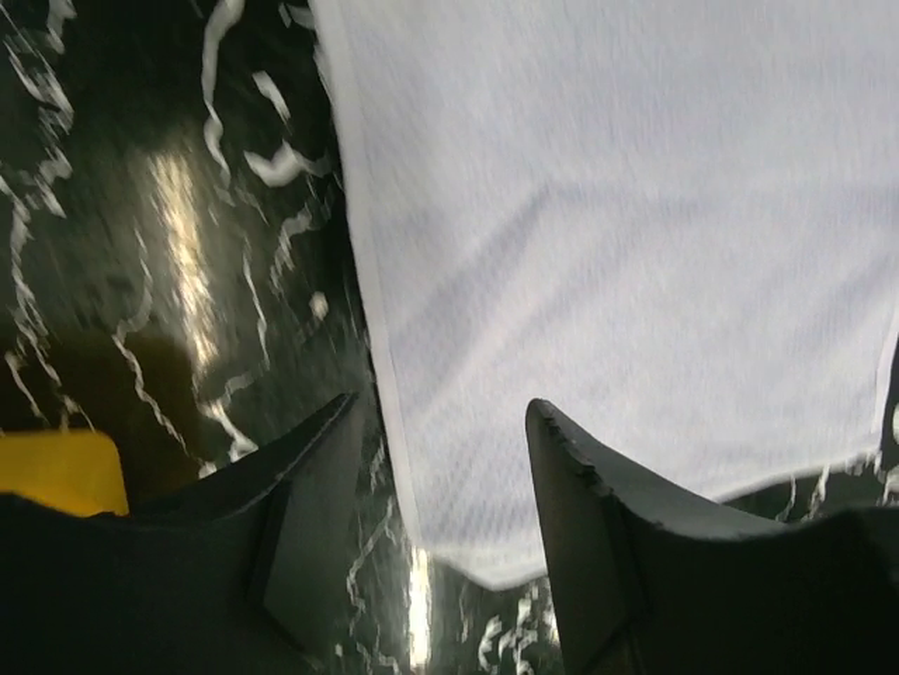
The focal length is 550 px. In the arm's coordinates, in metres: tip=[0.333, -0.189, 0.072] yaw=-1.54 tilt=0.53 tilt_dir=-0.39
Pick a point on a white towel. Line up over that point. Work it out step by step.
White towel: at (625, 204)
Where the gripper would land: (412, 344)
Offset right in the image: about 0.082 m
Offset up in the image: about 0.045 m
Image right, in the arm's axes = (cos(yaw), sin(yaw)) = (cos(-1.54), sin(-1.54)) = (0.031, -1.000)
Image up, in the arm's axes = (-sin(yaw), cos(yaw)) = (1.000, 0.031)
Move = offset right * image right + offset up * image up = 0.082 * (0.031, -1.000) + 0.045 * (1.000, 0.031) = (0.048, -0.081) m
Target = tip + move = (0.333, -0.189) + (0.048, -0.081) = (0.381, -0.270) m
Length of the move = sqrt(0.048^2 + (-0.081)^2) = 0.094 m
Lined up before moving (within 0.02 m)? 0.094 >= 0.02, so no
